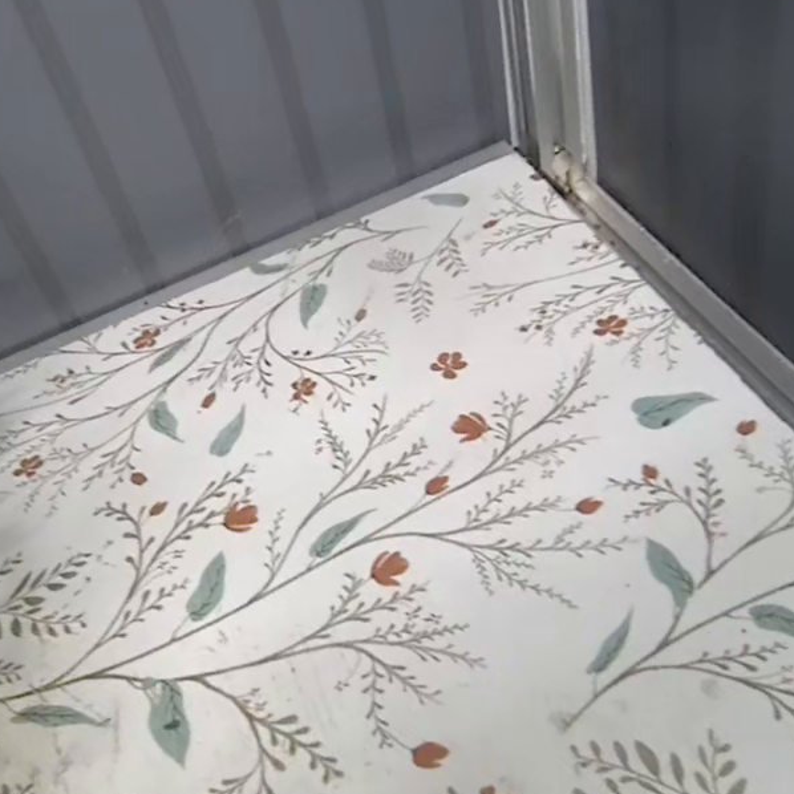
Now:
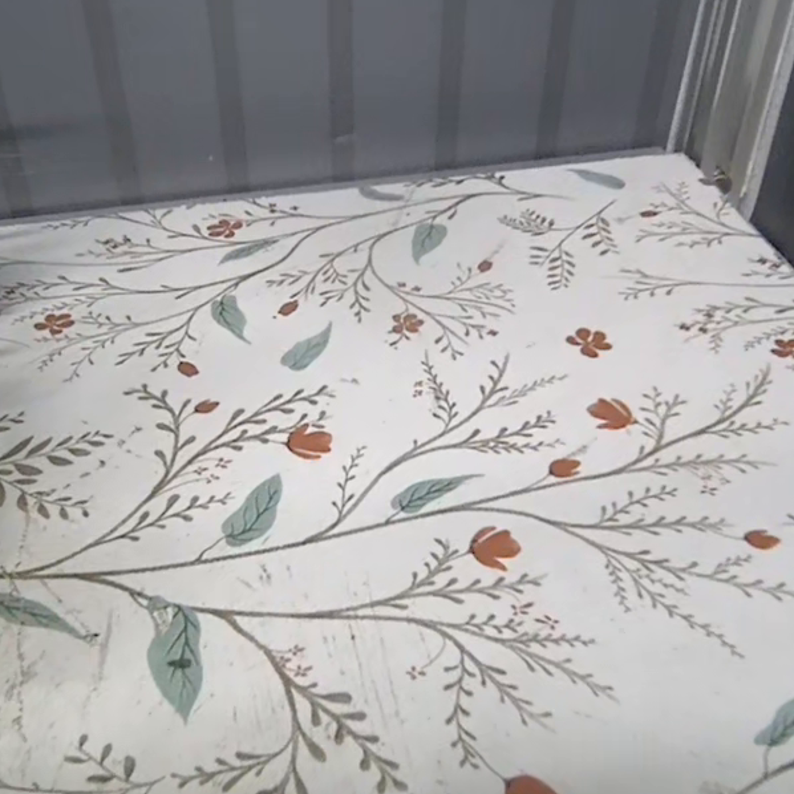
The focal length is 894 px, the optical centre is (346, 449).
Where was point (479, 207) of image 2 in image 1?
[351, 257]
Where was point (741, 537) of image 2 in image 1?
[573, 508]
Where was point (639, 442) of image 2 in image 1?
[492, 446]
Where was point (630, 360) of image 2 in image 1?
[481, 372]
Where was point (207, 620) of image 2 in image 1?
[186, 686]
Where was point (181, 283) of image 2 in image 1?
[120, 401]
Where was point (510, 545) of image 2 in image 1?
[401, 563]
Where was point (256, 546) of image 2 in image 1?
[213, 616]
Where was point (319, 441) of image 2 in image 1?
[248, 514]
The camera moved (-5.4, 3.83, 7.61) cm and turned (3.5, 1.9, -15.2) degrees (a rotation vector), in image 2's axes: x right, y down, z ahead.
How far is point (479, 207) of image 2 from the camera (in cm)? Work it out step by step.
Match in image 1: (351, 257)
Lens distortion: small, but non-square pixels can throw off triangulation
Estimated depth ≈ 41.5 cm
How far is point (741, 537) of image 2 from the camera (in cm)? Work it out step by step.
Match in image 1: (573, 508)
Lens distortion: small
Corrected for the turn = (573, 508) rotated by (-3.5, -1.9, 15.2) degrees = (513, 616)
Disparity in x = 513 − 741 = -228 px
Pixels from centre = 513 − 346 = 167 px
Depth = (focal length × move right − pixels from centre × move ahead) ÷ disparity = (894 × (-5.4) − 167 × 7.61) ÷ (-228) = (-4827.6 − 1270.87) ÷ (-228) = -6098.47 ÷ (-228) = 26.7 cm
